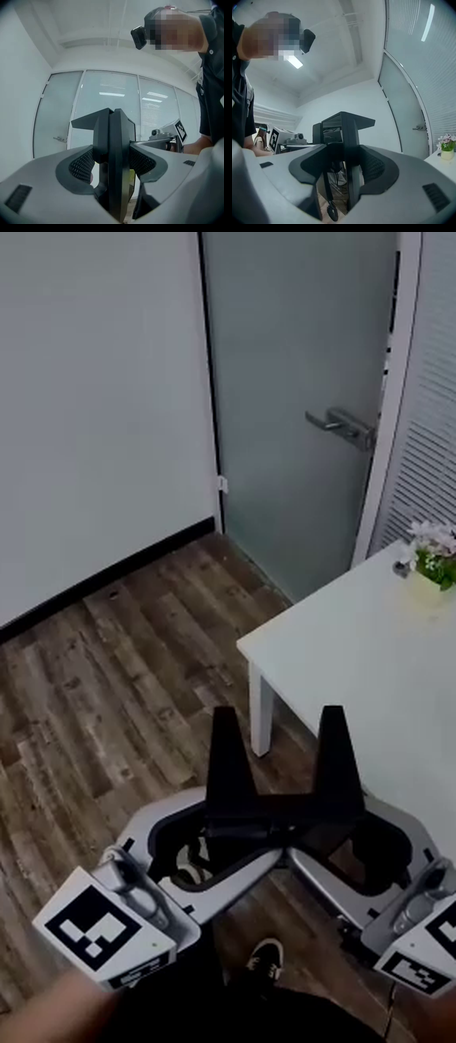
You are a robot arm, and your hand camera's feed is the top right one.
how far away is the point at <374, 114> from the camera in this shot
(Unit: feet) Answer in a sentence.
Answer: The distance between the lens and the point at <374, 114> is 5.2 ft.
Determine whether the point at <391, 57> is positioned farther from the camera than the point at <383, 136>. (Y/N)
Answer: N
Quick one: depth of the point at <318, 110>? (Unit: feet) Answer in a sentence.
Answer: The point at <318, 110> sits 7.0 ft from the camera.
